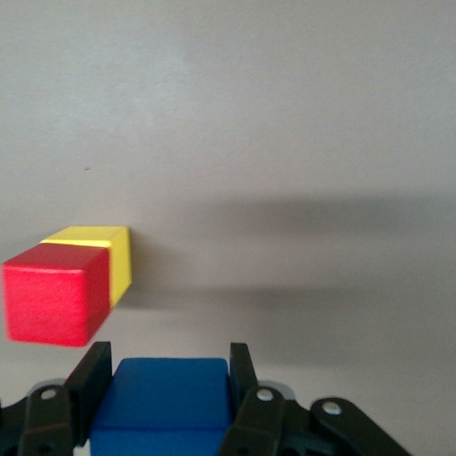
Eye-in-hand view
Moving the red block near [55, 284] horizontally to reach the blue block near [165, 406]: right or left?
right
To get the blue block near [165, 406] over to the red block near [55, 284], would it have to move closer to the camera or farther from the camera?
farther
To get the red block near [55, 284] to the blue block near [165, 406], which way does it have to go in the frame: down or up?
down
